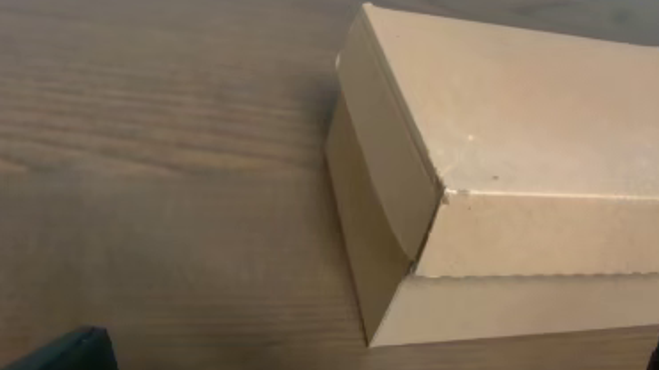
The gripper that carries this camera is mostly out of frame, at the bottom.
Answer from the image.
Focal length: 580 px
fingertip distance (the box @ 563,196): 13.3 centimeters.
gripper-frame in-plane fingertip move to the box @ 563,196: 6.8 centimeters to the right, then 3.2 centimeters down.
